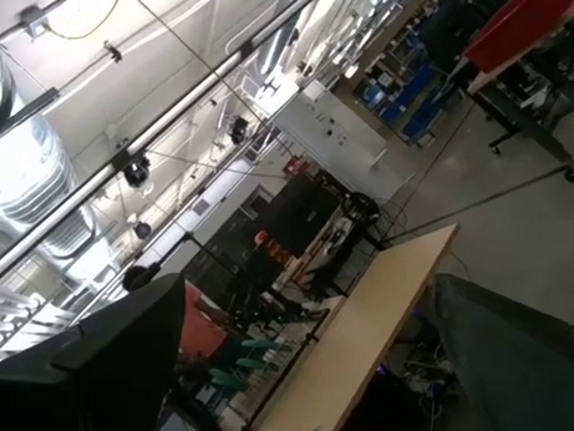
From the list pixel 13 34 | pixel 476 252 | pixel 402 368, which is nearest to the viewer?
pixel 13 34

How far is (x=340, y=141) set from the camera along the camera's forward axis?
5.59 m

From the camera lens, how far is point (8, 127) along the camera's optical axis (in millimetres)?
1727

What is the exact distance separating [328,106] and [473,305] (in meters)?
5.70

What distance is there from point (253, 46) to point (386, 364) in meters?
2.58

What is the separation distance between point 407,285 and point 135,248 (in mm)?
3764

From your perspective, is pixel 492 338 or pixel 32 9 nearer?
pixel 492 338

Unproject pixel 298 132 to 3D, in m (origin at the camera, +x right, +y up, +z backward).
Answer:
(0.146, 1.117, -5.473)

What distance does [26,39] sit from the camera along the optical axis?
2.24 meters

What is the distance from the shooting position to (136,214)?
16.265ft

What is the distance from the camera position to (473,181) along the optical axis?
14.240ft

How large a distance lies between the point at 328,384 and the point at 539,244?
1808mm

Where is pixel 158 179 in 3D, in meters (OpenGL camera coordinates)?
(-1.612, 0.445, -5.016)

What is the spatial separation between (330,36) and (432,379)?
4324 mm

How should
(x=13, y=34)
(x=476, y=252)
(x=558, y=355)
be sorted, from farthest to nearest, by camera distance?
1. (x=476, y=252)
2. (x=13, y=34)
3. (x=558, y=355)

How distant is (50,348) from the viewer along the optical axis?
63 millimetres

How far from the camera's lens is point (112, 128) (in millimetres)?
3692

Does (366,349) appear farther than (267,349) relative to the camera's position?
No

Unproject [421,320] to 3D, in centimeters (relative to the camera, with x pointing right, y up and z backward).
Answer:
(93.4, -73.3, -282.6)

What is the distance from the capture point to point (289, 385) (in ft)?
7.12

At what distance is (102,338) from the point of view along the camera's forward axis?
67 mm

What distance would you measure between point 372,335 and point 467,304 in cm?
181.5

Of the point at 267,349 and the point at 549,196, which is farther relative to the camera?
the point at 549,196
